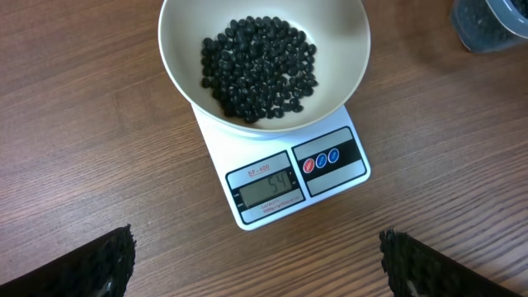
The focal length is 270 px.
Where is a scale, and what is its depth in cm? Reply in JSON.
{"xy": [281, 172], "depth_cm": 27.4}
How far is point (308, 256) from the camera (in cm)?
28.0
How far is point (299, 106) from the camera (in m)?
0.26
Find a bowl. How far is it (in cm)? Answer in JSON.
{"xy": [332, 21], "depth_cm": 25.2}
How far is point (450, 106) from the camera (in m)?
0.32
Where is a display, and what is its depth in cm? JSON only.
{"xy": [272, 186], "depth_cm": 27.2}
